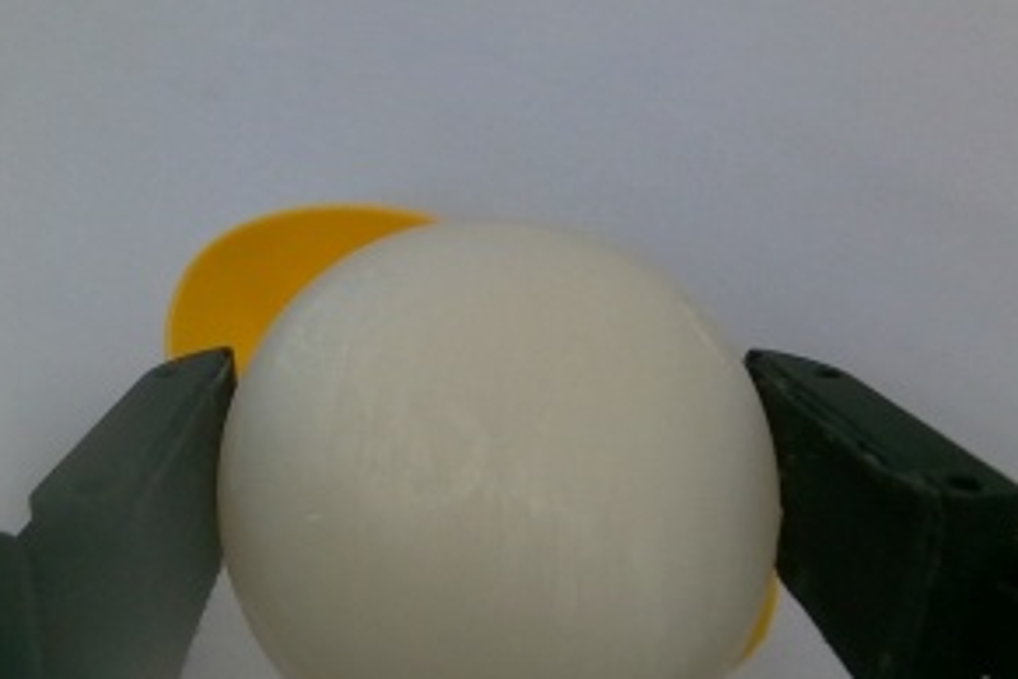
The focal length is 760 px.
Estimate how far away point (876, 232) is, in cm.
21.1
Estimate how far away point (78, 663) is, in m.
0.07
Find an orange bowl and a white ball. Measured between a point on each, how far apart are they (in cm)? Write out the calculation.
Orange bowl: at (260, 271), depth ≈ 17.1 cm
White ball: at (495, 495), depth ≈ 6.7 cm
Difference across the image ≈ 5.2 cm
Depth difference = 17.1 − 6.7 = 10.4 cm
Distance = √(difference across the image² + depth difference²) = √(5.2² + 10.4²) = 11.6 cm
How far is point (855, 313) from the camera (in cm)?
20.1
